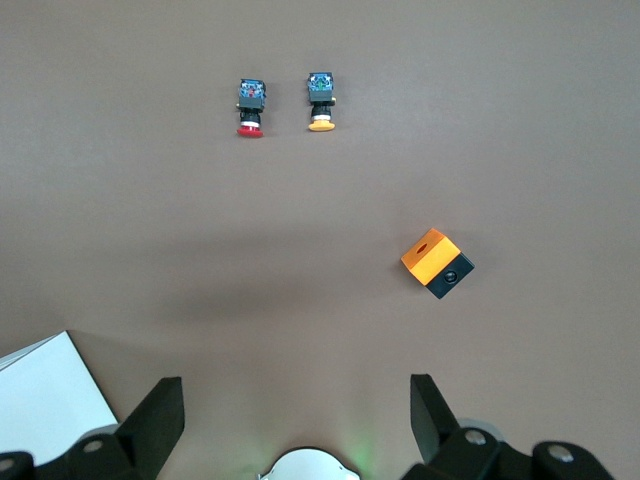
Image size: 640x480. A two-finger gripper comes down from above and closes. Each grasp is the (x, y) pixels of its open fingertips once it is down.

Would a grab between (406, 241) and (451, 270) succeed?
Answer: No

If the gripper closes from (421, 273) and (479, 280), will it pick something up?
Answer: No

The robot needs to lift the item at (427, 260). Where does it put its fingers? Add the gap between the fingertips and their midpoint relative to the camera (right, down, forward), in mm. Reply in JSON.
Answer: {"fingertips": [[410, 277], [462, 247]], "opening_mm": 89, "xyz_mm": [172, 32, 584]}

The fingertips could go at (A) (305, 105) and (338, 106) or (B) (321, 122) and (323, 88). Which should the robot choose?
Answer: A

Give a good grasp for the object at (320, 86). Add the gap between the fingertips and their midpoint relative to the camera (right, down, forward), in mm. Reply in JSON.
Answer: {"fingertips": [[303, 103], [340, 103]], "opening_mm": 55, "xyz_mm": [0, -206, 578]}

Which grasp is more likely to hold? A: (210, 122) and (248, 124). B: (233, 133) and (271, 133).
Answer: B

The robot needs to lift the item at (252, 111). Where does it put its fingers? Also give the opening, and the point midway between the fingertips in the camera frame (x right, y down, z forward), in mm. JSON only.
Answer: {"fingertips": [[234, 107], [272, 111]], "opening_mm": 57, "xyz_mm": [-104, -199, 581]}

